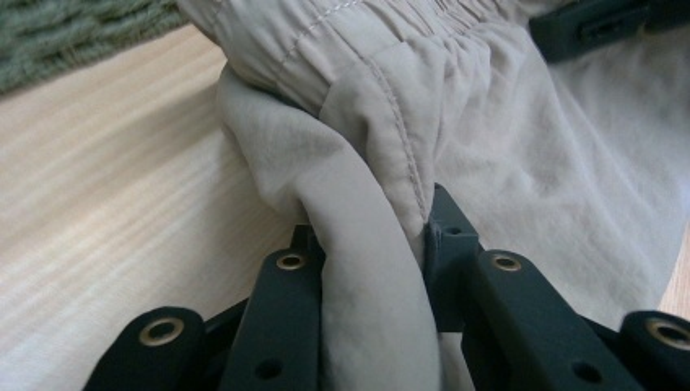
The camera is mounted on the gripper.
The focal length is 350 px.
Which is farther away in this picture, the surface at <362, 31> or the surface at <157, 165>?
The surface at <157, 165>
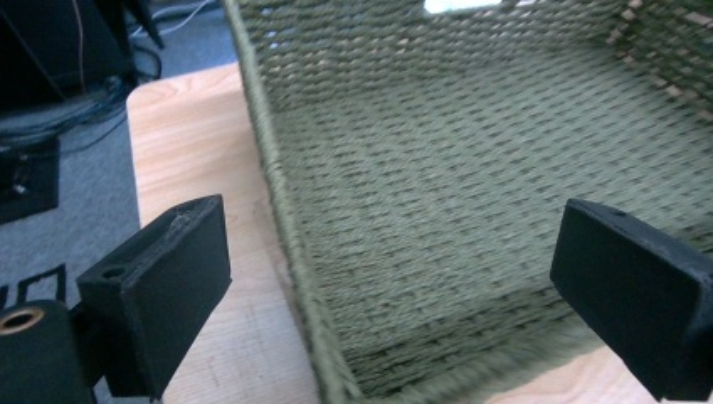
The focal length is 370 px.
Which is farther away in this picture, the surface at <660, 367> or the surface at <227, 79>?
The surface at <227, 79>
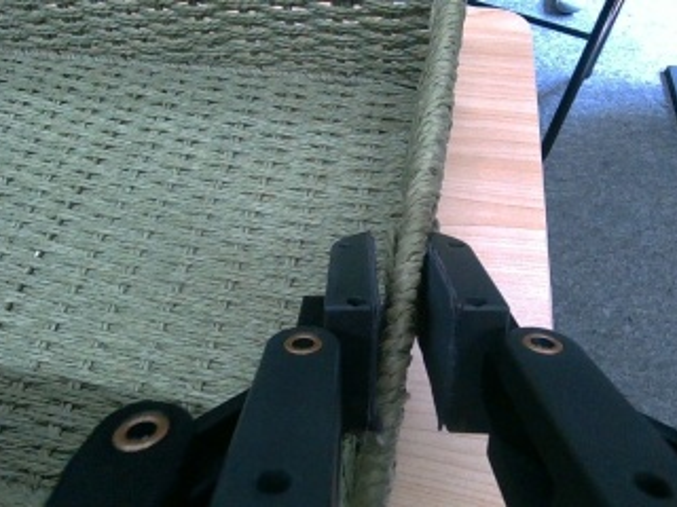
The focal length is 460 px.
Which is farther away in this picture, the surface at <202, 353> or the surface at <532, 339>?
The surface at <202, 353>
